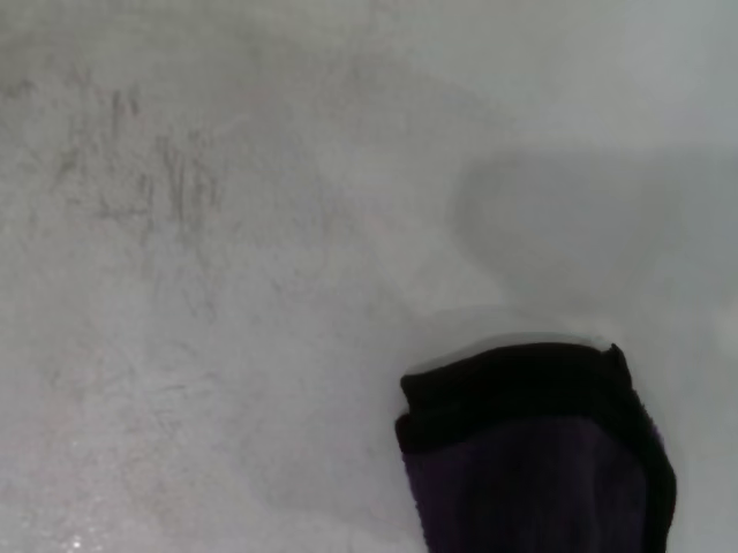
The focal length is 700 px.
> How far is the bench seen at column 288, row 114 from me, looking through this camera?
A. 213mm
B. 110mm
A
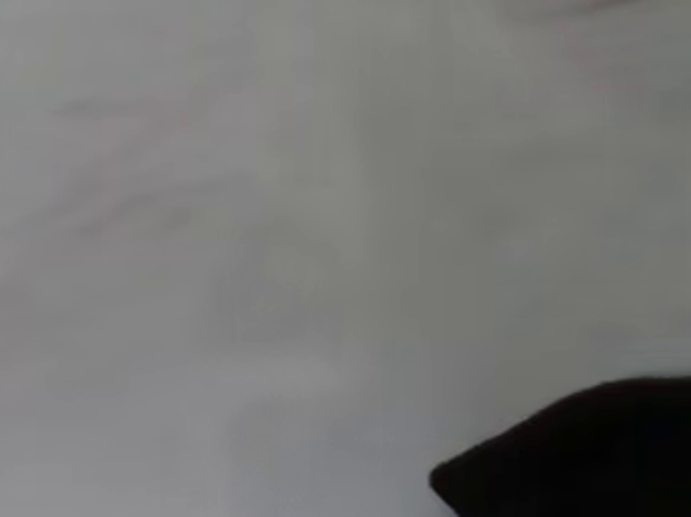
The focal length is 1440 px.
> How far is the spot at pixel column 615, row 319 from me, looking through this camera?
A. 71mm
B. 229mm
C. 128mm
B
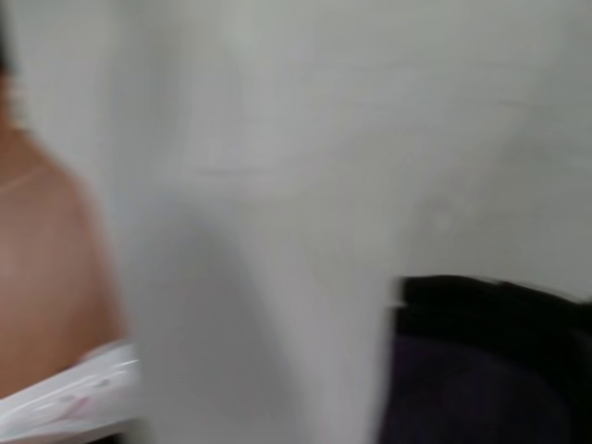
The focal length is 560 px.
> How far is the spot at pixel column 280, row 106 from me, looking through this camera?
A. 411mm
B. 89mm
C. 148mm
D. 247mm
D
